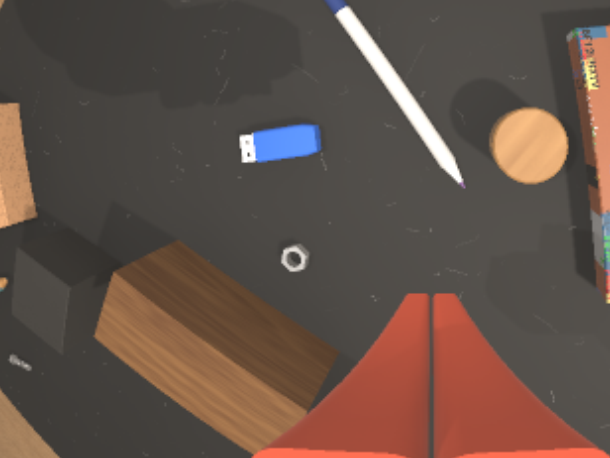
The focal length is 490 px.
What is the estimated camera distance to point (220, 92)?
26.2 cm

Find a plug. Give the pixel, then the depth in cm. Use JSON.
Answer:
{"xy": [280, 143], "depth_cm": 24.6}

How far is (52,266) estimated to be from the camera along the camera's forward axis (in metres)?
0.272

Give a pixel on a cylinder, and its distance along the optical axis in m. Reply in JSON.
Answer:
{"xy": [529, 145], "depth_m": 0.187}

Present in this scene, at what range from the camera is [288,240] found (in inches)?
10.54

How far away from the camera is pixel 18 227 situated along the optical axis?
33.8cm

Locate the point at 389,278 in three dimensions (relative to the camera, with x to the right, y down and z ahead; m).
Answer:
(0.044, 0.026, 0.254)

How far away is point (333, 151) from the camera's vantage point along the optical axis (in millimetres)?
249

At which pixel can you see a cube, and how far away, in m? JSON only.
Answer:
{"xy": [62, 288], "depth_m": 0.265}

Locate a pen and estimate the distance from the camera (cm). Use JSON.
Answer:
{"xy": [393, 84], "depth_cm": 22.4}

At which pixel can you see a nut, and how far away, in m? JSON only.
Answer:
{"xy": [290, 262], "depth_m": 0.266}

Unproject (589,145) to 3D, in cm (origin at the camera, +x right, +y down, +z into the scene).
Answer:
(12.8, -4.1, 19.6)

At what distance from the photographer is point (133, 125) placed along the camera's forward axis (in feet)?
0.934

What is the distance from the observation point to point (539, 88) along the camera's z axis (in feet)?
0.687

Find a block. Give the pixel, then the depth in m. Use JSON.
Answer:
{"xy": [212, 345], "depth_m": 0.224}

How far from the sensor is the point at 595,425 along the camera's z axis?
0.233 metres
